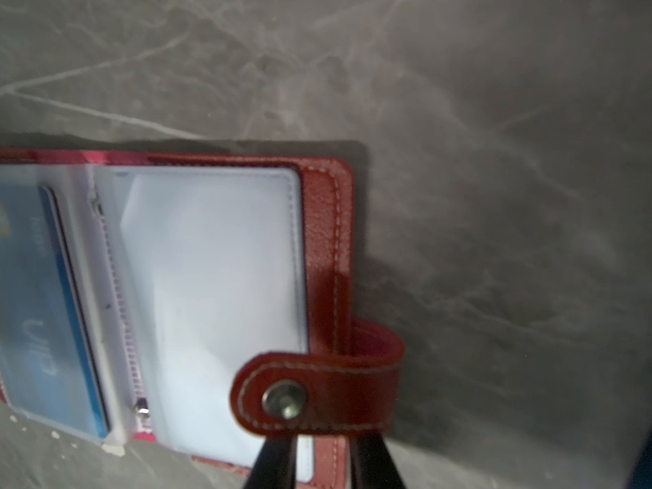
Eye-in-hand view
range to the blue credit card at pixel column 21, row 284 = 10.3 centimetres
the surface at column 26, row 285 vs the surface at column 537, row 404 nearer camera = The surface at column 537, row 404
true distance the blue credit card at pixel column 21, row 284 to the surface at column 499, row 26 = 15.2 centimetres
